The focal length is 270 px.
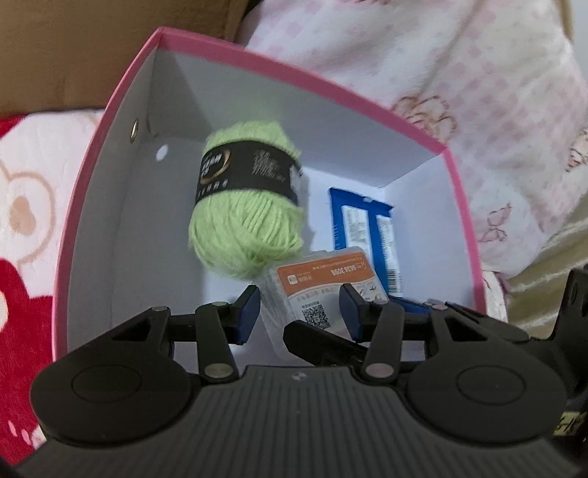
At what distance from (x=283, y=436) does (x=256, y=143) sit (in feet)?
0.550

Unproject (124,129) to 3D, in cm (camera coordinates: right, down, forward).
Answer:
(-10.2, -5.8, 13.3)

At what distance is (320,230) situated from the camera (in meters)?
0.263

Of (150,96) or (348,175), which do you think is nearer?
(150,96)

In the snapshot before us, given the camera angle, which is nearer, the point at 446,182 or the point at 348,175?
the point at 446,182

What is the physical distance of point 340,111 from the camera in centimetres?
20.4

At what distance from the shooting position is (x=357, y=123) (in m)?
0.216

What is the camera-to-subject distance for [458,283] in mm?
220

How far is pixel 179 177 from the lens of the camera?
21.2cm

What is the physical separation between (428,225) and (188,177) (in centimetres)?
23.7

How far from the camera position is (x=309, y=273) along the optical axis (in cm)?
16.2

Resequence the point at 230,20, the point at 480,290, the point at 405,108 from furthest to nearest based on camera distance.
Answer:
the point at 405,108
the point at 480,290
the point at 230,20

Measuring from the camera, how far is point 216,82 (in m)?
0.168

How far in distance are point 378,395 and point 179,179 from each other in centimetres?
21.3

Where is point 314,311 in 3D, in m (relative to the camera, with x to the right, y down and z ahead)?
(0.010, 0.048, 0.151)

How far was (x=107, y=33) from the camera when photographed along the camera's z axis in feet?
0.420

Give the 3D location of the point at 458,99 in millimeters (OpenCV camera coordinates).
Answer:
(169, -133, 228)

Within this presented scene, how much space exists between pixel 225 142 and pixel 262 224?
0.067 metres

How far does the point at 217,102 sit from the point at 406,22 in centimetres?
17.2

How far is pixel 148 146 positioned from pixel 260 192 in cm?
12.3

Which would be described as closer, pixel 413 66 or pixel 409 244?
pixel 413 66

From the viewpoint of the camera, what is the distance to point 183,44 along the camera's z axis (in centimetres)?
13.3

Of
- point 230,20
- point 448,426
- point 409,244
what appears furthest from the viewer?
point 409,244
